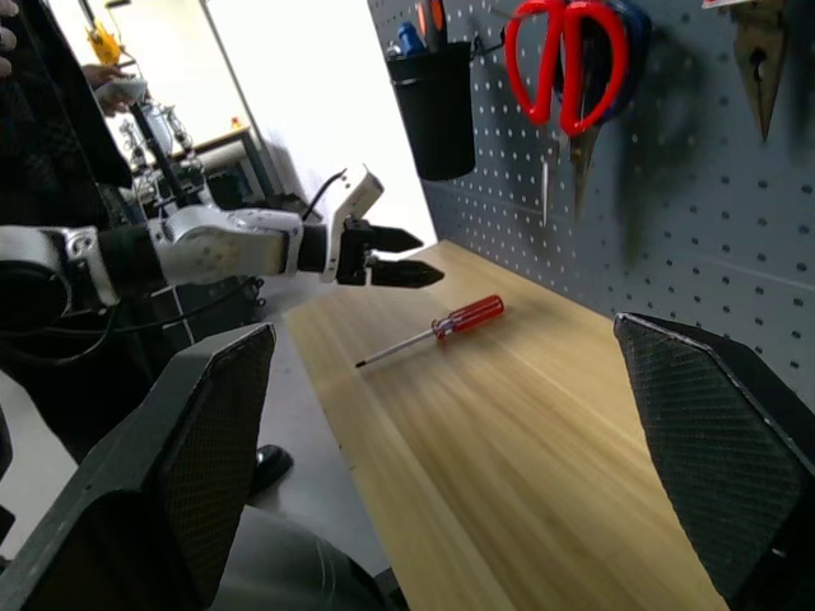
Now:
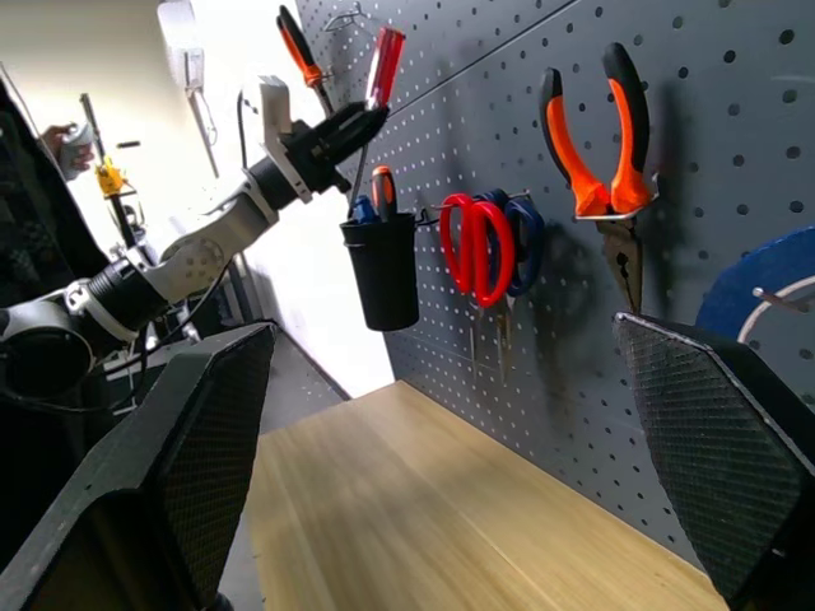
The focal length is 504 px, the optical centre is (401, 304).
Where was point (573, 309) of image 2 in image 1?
[669, 136]
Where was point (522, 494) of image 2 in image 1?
[589, 342]
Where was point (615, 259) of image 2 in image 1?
[748, 57]
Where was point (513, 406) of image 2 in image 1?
[579, 255]
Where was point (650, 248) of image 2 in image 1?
[795, 40]
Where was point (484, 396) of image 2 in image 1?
[544, 247]
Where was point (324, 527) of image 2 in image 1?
[387, 382]
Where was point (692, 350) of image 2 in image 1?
on the gripper
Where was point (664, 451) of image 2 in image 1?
on the gripper
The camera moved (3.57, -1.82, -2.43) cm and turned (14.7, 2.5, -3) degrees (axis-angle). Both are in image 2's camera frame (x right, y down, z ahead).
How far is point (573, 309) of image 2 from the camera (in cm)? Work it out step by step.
Match in image 1: (669, 136)
Lens distortion: small
With the camera's turn undone = (669, 136) rotated by (-14.7, -2.5, 3) degrees = (635, 286)
Disparity in x = 635 - 573 = 62 px
Pixels from centre = 635 - 401 = 234 px
Depth = (focal length × move right - pixels from centre × move ahead) / disparity = (504 × 3.57 - 234 × (-2.43)) / 62 = (1799.28 - (-568.62)) / 62 = 2367.9 / 62 = 38.2 cm
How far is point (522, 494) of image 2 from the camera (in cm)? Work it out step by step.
Match in image 1: (589, 342)
Lens distortion: small
With the camera's turn undone = (589, 342) rotated by (-14.7, -2.5, 3) degrees = (568, 486)
Disparity in x = 568 - 522 = 46 px
Pixels from centre = 568 - 401 = 167 px
Depth = (focal length × move right - pixels from centre × move ahead) / disparity = (504 × 3.57 - 167 × (-2.43)) / 46 = (1799.28 - (-405.81)) / 46 = 2205.09 / 46 = 47.9 cm
